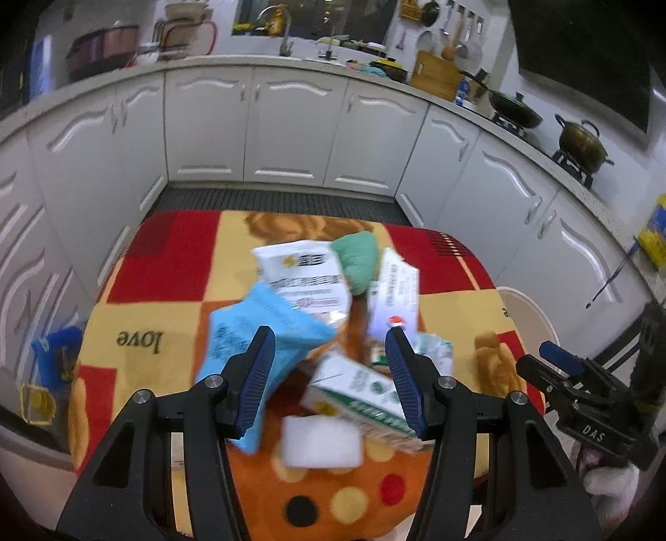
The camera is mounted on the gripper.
Query: How distant is pixel (460,252) from pixel (277,259)?
a) 175 millimetres
b) 700 millimetres
c) 350 millimetres
Result: c
Query: From the viewpoint of this shot, is pixel (460,252) under 960 millimetres away?
a) No
b) Yes
Result: b
Query: Which one's nearer, pixel (519,204) or pixel (334,184)?
a) pixel (334,184)
b) pixel (519,204)
Result: b
Query: Which is nearest the camera out of pixel (267,182) and pixel (157,84)?
a) pixel (267,182)
b) pixel (157,84)
Result: b
Query: Give the 3D distance separating pixel (334,184) and pixel (157,84).
a) 2371 millimetres
b) 1132 millimetres
Result: b
Query: Order pixel (426,128) and pixel (277,259) by distance to the camera: which is closest?
a) pixel (277,259)
b) pixel (426,128)
Result: a
